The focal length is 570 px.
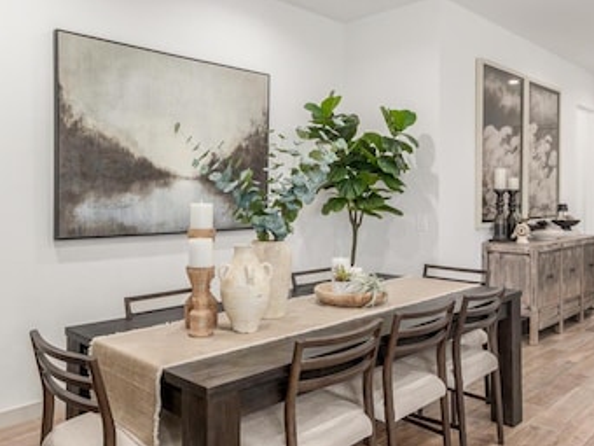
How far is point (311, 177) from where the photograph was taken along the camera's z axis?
2493 mm

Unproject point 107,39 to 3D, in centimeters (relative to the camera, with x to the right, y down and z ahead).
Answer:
(-115, -112, 334)

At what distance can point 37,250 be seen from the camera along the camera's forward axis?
123 inches

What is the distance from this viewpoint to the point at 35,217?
310 cm

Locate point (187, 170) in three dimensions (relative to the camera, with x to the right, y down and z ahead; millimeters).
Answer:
(-743, -357, 3808)

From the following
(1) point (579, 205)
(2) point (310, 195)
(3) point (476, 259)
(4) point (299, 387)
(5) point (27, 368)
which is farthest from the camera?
(1) point (579, 205)

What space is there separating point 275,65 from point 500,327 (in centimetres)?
253

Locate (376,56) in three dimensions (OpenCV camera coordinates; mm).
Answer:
(677, -1444, 4971)

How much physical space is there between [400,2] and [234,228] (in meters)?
2.30

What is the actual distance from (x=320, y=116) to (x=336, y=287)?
202 centimetres

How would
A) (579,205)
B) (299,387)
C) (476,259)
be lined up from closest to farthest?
(299,387), (476,259), (579,205)

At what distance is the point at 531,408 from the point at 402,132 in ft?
7.11

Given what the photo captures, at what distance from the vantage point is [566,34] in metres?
5.71

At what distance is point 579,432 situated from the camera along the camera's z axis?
10.7 ft

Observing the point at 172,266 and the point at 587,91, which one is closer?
the point at 172,266

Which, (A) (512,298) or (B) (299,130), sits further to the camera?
(B) (299,130)

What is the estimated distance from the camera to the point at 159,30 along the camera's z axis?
3.63 metres

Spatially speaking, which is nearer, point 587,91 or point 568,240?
point 568,240

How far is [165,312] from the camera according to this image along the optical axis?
8.81 ft

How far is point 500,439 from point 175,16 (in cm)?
314

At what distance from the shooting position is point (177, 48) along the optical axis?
374 cm

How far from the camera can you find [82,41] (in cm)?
320

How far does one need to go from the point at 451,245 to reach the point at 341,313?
239 cm
